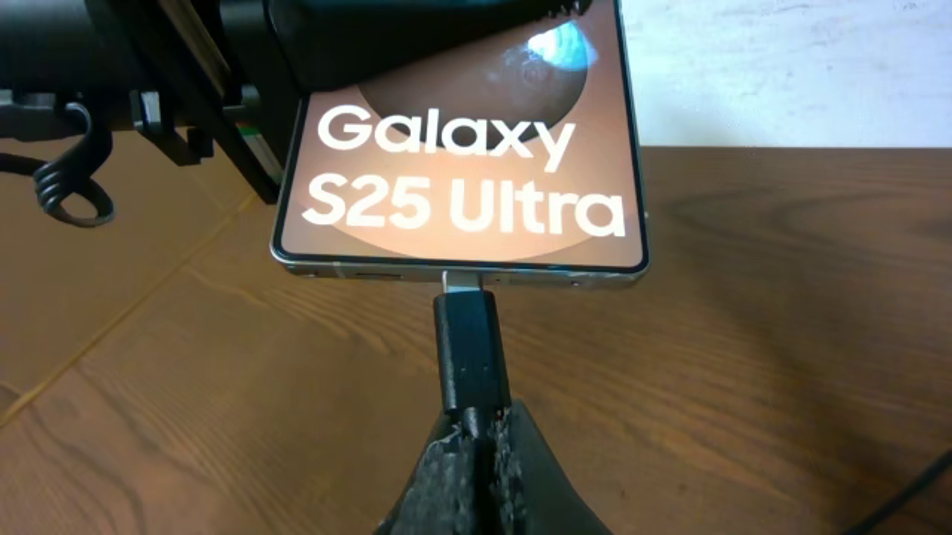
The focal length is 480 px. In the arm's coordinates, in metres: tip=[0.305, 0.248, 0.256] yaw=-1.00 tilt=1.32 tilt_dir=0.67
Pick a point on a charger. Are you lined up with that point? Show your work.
Charger: at (469, 349)
Where the gripper would land if lowered straight down: (470, 442)
Error right in the picture: about 0.005 m
Error up in the picture: about 0.010 m
Picture right, in the arm's axes = (cos(yaw), sin(yaw)) = (cos(-1.00), sin(-1.00)) = (0.540, -0.841)
Picture up, in the arm's axes = (-sin(yaw), cos(yaw)) = (0.841, 0.540)
Move = error right * picture right + error up * picture up = 0.005 * (0.540, -0.841) + 0.010 * (0.841, 0.540) = (0.011, 0.001) m
Goal = tip + move = (0.305, 0.248) + (0.011, 0.001) = (0.316, 0.249) m
Distance to move = sqrt(0.011^2 + 0.001^2) = 0.011 m
Lined up (within 0.02 m)? 0.011 < 0.02, so yes
